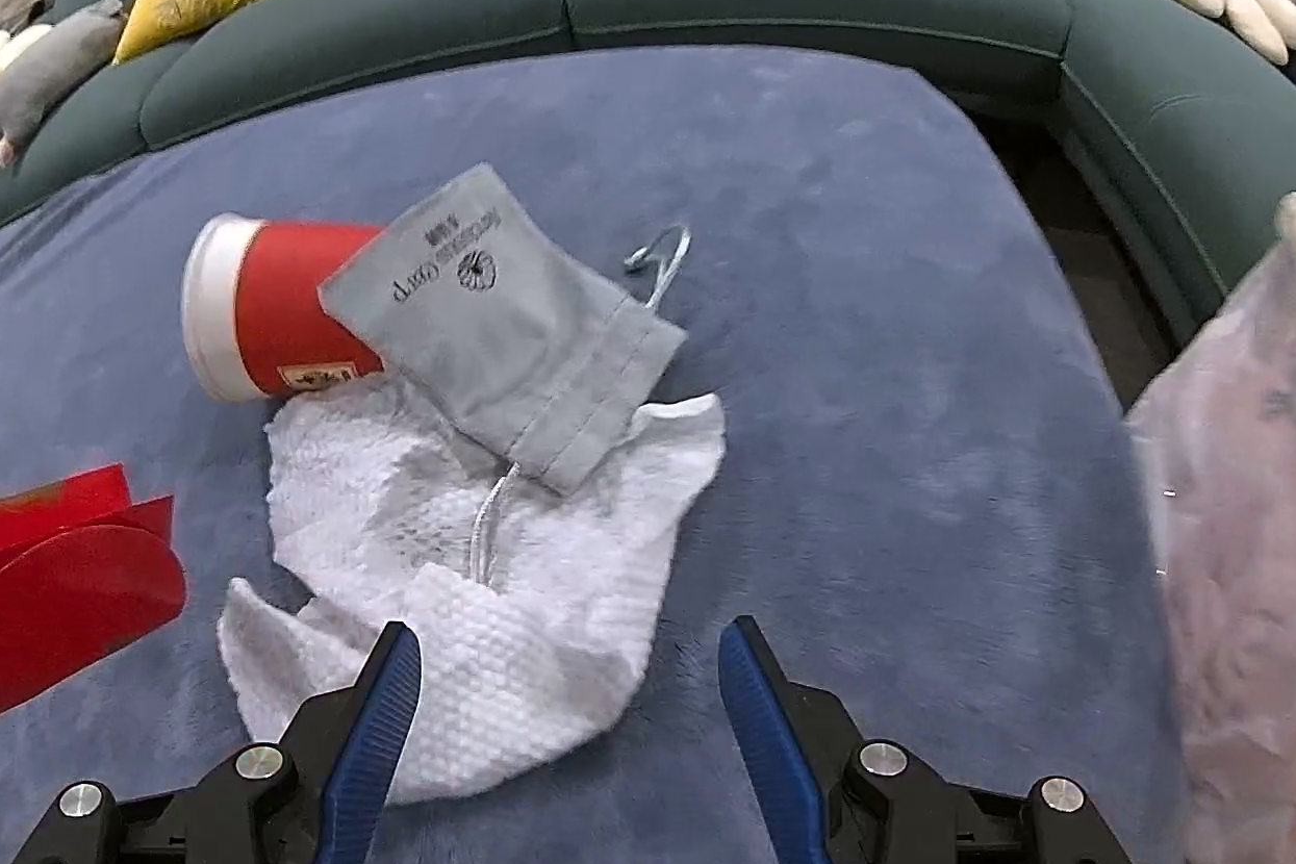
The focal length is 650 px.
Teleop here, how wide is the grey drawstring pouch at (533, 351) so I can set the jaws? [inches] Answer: 3.6 inches
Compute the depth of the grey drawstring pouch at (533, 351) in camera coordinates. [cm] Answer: 19.2 centimetres
